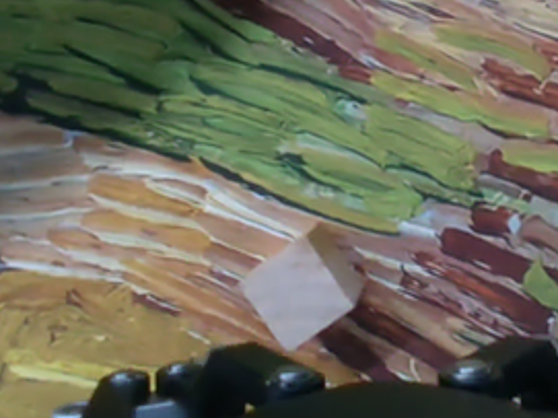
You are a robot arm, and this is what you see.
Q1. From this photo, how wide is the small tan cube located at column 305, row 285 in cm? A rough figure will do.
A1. A gripper closing on the small tan cube located at column 305, row 285 needs an opening of about 4 centimeters.

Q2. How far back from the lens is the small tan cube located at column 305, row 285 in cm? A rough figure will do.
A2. The z-distance from the camera to the small tan cube located at column 305, row 285 is 33 centimeters.

